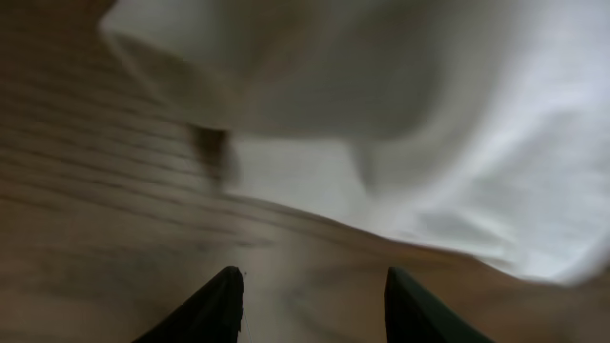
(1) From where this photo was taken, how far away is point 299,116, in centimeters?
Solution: About 12.7 centimeters.
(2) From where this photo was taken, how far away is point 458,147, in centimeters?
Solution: About 14.4 centimeters.
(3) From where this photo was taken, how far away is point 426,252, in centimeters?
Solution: About 16.9 centimeters.
